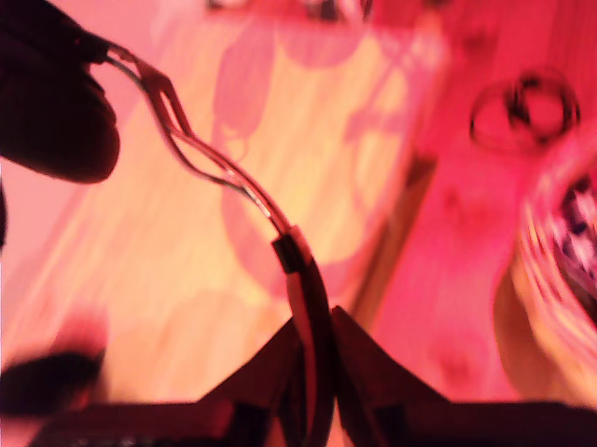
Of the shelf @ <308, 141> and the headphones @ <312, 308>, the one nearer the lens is the headphones.
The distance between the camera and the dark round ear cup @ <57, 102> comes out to 11.2 centimeters.
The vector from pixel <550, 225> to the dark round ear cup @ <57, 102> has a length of 26.1 centimeters.
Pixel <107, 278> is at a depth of 35.1 centimeters.
